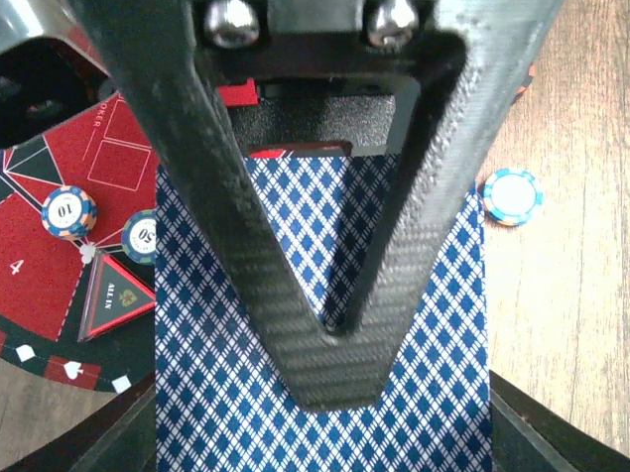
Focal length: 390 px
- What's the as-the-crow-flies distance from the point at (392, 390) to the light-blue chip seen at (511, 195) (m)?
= 0.24
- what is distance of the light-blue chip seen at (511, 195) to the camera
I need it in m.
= 0.27
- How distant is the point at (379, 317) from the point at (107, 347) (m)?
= 0.29
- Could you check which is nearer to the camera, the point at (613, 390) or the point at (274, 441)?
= point at (274, 441)
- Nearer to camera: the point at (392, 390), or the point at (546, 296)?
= point at (392, 390)
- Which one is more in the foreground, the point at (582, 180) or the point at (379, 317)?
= point at (379, 317)
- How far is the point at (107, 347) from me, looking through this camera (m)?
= 0.29
